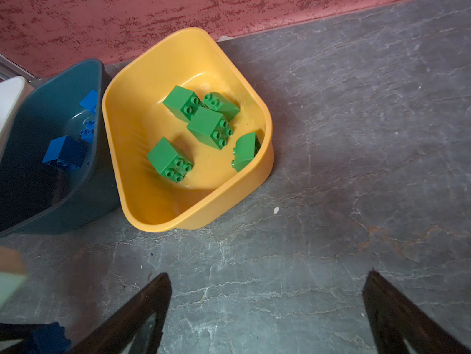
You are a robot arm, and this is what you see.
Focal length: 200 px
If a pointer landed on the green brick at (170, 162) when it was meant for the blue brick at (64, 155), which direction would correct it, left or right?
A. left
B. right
A
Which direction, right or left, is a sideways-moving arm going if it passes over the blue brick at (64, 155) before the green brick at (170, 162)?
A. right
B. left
A
